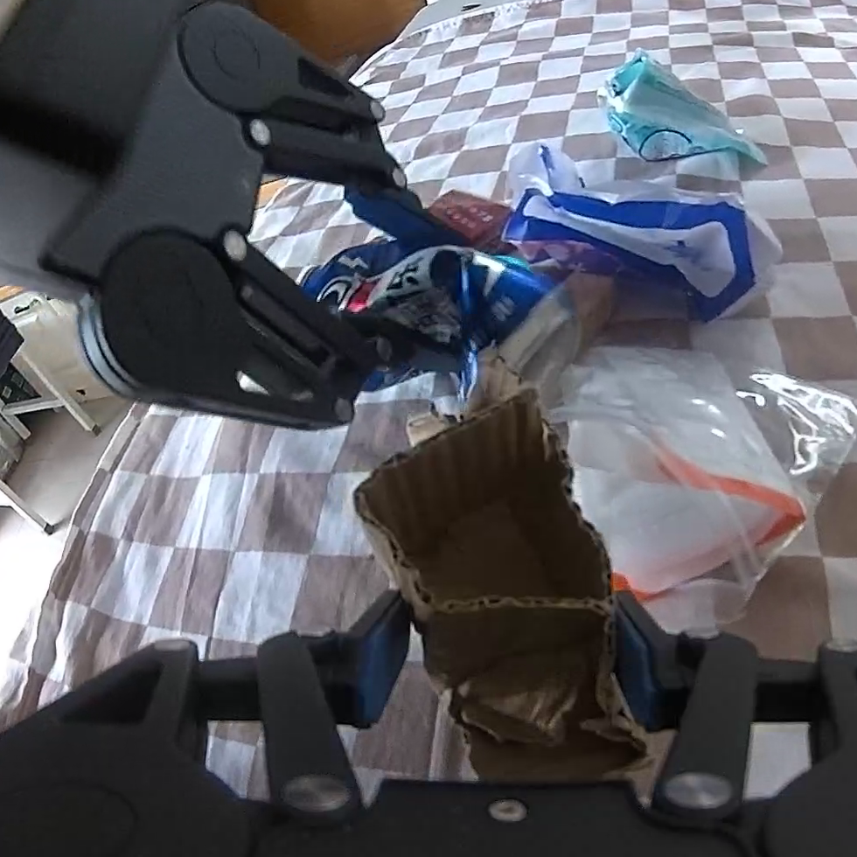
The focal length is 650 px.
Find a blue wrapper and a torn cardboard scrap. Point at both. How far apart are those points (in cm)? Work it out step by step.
Blue wrapper: at (661, 120), depth ≈ 32.6 cm
Torn cardboard scrap: at (471, 519), depth ≈ 14.1 cm
Difference in the image plane ≈ 21.9 cm
Depth difference = 32.6 - 14.1 = 18.5 cm
Straight-line distance = sqrt(difference in the image plane^2 + depth difference^2) = sqrt(21.9^2 + 18.5^2) = 28.7 cm
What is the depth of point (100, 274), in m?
0.12
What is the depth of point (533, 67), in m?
0.50
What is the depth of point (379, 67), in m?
0.59
